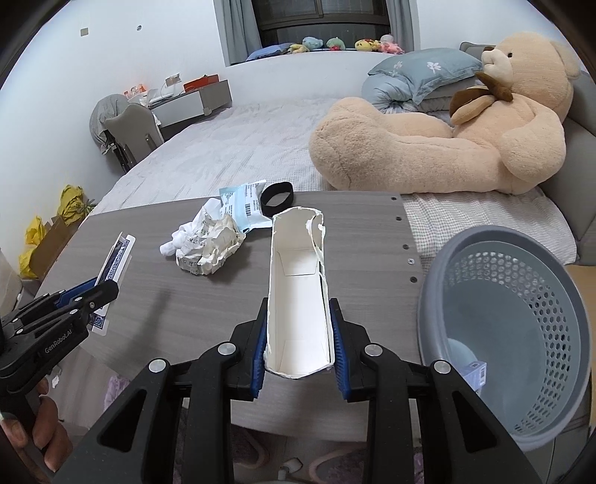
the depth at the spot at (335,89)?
The estimated depth of the spot at (335,89) from the camera is 134.1 centimeters.

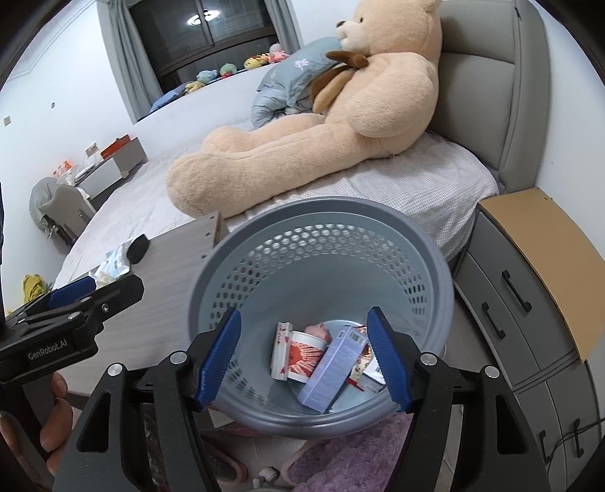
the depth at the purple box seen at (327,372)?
The estimated depth of the purple box seen at (327,372) from the camera is 32.8 centimeters.

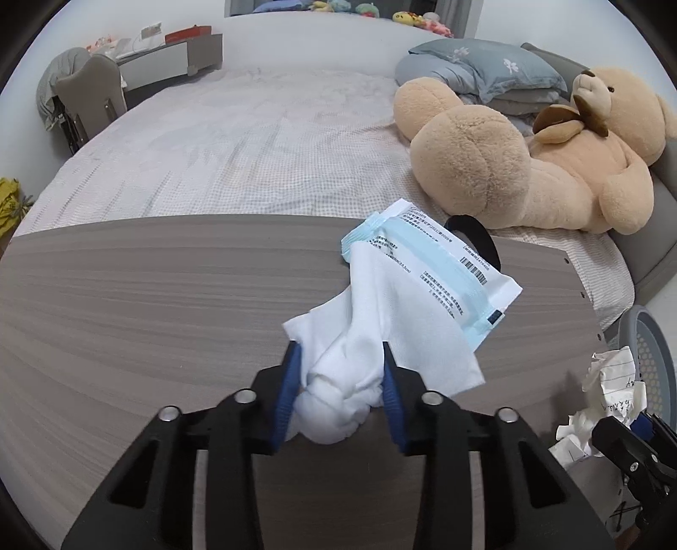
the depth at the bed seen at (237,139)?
The estimated depth of the bed seen at (237,139) from the camera is 44.9 centimeters.

